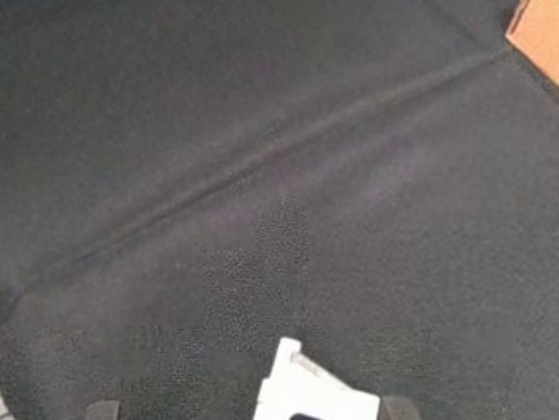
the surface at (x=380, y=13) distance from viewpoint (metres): 0.340
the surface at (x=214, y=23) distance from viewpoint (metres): 0.327
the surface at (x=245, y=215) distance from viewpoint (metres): 0.275
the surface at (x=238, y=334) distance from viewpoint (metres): 0.251
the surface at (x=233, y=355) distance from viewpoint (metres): 0.246
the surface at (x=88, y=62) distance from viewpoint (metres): 0.308
